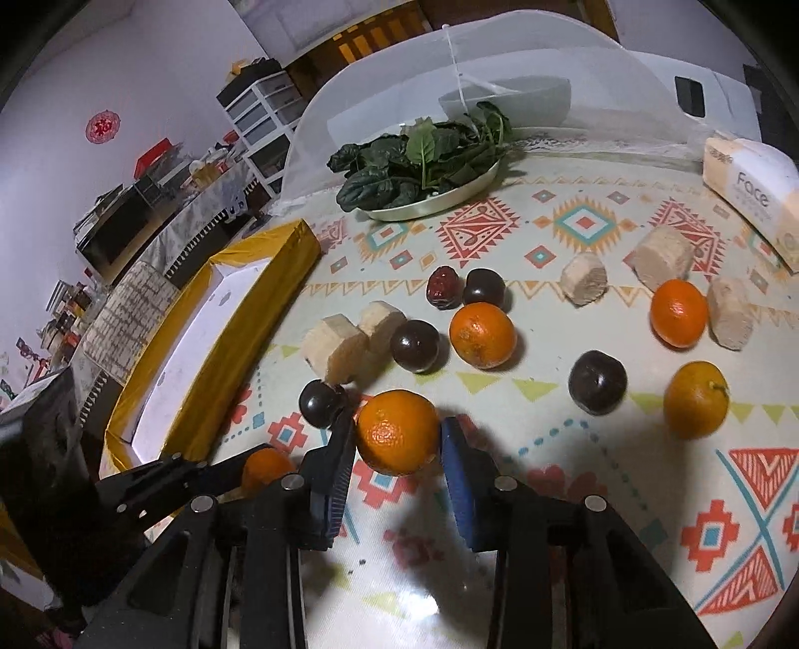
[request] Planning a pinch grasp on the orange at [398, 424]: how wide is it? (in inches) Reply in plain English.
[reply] Roughly 1.2 inches.
